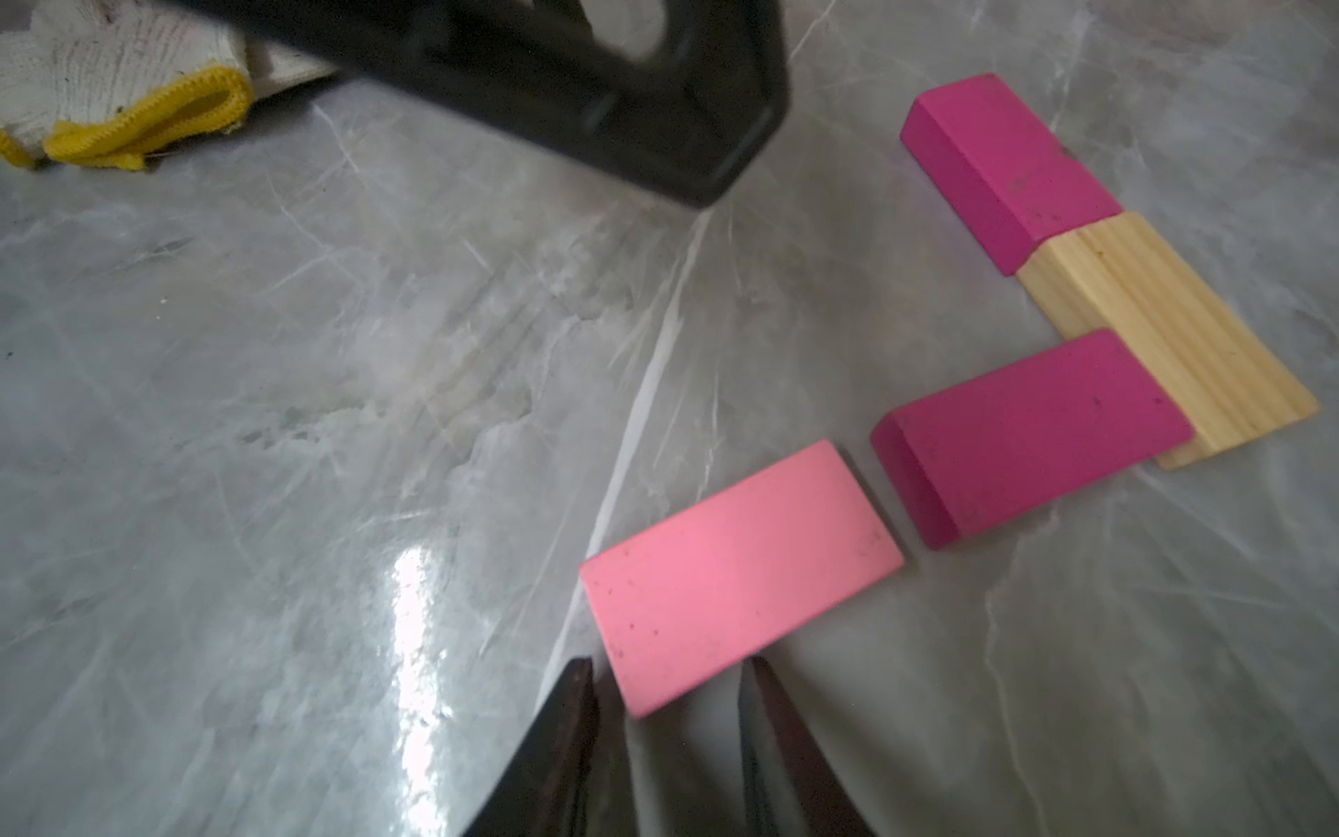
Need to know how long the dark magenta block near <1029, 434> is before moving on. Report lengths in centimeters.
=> About 6.2 centimeters
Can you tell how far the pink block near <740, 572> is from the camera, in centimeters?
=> About 9.4 centimeters
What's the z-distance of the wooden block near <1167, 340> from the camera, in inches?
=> About 4.4 inches
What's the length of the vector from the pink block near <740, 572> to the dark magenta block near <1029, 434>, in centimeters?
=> About 7.0 centimeters
